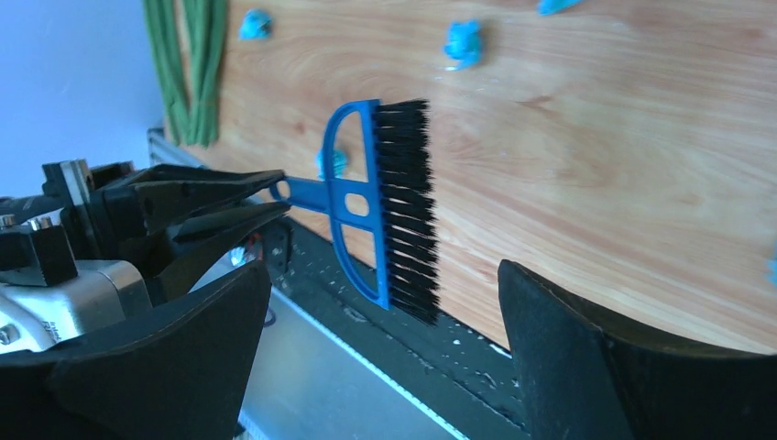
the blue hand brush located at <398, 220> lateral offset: 0.5 in right.
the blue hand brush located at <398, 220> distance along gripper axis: 1.4 in.
